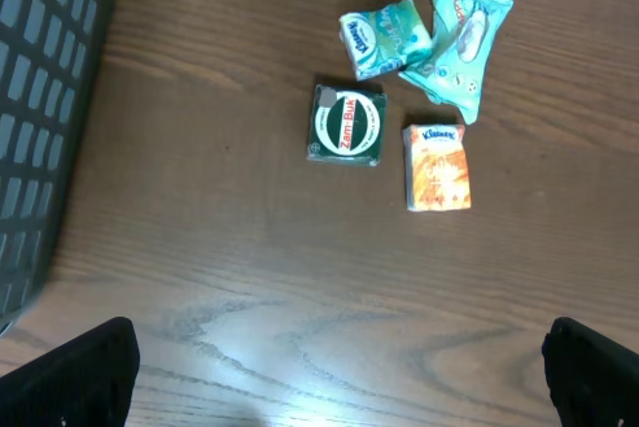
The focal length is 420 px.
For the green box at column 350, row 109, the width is 6.0 centimeters.
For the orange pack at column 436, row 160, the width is 5.3 centimeters.
